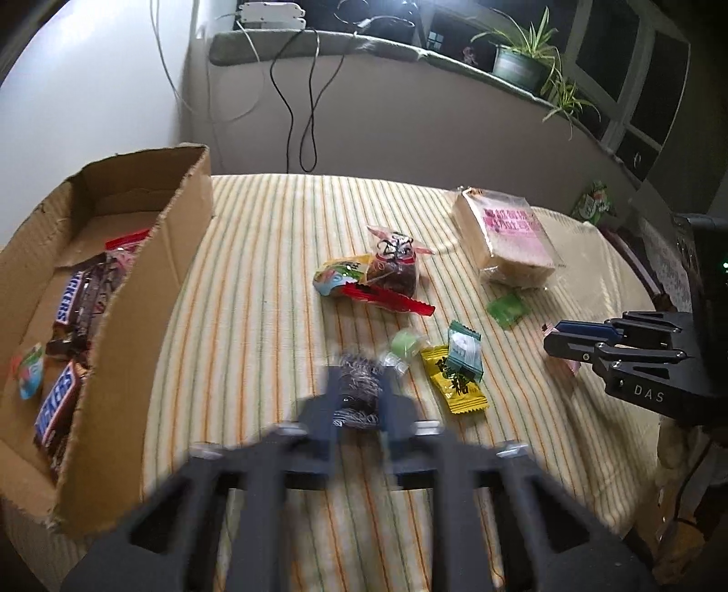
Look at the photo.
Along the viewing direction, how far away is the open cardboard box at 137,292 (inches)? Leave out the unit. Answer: 3.8
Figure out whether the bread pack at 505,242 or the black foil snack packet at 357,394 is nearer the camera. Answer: black foil snack packet
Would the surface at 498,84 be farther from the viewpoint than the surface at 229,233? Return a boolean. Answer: true
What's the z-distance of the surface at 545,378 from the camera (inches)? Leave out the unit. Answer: 6.5
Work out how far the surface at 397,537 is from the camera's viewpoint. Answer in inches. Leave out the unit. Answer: 3.7
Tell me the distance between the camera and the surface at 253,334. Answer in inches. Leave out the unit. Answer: 6.0
